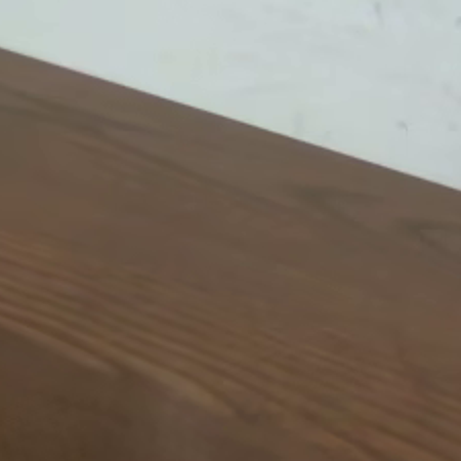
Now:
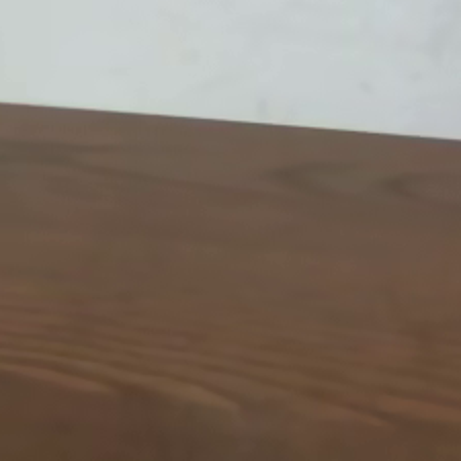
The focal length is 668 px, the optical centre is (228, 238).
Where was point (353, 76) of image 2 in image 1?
[394, 113]
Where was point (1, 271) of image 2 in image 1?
[19, 228]
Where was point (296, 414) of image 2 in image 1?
[287, 432]
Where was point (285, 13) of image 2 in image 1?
[343, 37]
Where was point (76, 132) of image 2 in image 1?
[113, 107]
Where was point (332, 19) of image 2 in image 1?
[387, 53]
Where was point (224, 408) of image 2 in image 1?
[218, 411]
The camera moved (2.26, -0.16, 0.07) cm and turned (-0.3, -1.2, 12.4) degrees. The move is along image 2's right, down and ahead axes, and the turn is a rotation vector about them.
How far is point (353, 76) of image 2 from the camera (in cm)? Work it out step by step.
Same point in image 1: (394, 113)
Lens distortion: small
Corrected for the turn = (394, 113) rotated by (0.3, 1.2, -12.4) degrees = (378, 74)
Shift in x = 378 − 353 = 25 px
Pixels from centre = 378 − 228 = 150 px
Depth = (focal length × move right − pixels from centre × move ahead) / shift = (668 × 2.26 − 150 × 0.07) / 25 = (1509.68 − 10.5) / 25 = 1499.18 / 25 = 60.0 cm
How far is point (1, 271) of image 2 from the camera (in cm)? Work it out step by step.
Same point in image 1: (19, 228)
Lens distortion: small
Corrected for the turn = (19, 228) rotated by (0.3, 1.2, -12.4) degrees = (37, 268)
Shift in x = 37 − 1 = 36 px
Pixels from centre = 37 − 228 = -191 px
Depth = (focal length × move right − pixels from centre × move ahead) / shift = (668 × 2.26 − (-191) × 0.07) / 36 = (1509.68 − (-13.37)) / 36 = 1523.05 / 36 = 42.3 cm
